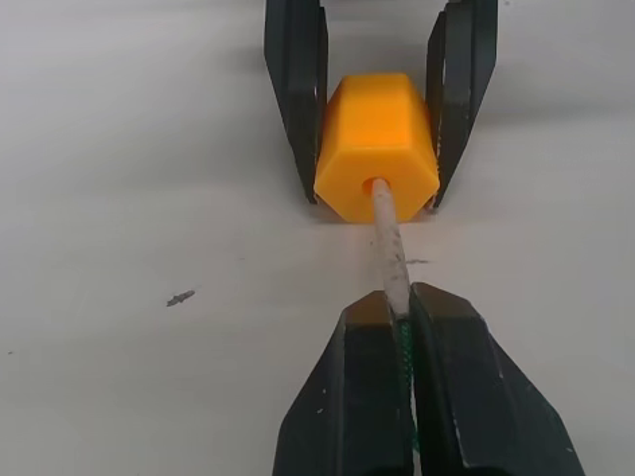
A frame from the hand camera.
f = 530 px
> What is the direct line distance between pixel (116, 473) and pixel (486, 238)? Give it in centimetres. Answer in a sentence.
The direct distance between pixel (116, 473) and pixel (486, 238) works out to 10.0 centimetres.
> Tell me the distance between the camera and pixel (310, 256). Give it in centimetres. Answer in a sentence.
The distance from the camera to pixel (310, 256) comes out to 13.4 centimetres.
> Camera distance of pixel (386, 272)? Give it in centimetres. Tell me briefly.
The camera is separated from pixel (386, 272) by 10.2 centimetres.
> At what distance from the camera does pixel (486, 238) appear? Give it in centimetres. Tell me briefly.
The z-distance from the camera to pixel (486, 238) is 13.4 centimetres.
> What's the depth to pixel (393, 322)? Give it in centimetres. Answer in a sentence.
From where the picture was taken, pixel (393, 322) is about 8.0 centimetres away.
